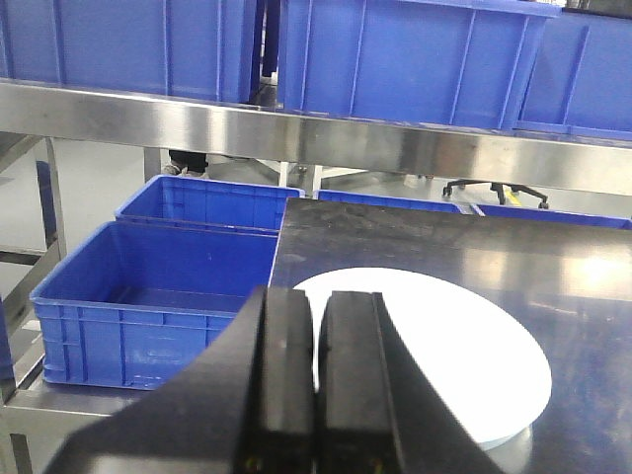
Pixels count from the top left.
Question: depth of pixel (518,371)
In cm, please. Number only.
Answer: 33.4

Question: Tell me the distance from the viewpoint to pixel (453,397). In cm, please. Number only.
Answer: 31.7

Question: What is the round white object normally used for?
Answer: It looks like a plate, which is normally used for serving food.

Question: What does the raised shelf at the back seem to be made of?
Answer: It seems to be made of shiny metal, probably stainless steel.

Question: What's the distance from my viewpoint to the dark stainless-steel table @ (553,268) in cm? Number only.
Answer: 52.0

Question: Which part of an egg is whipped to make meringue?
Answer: The egg white

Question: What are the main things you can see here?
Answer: White plate, blue bins, metal tables, black gripper

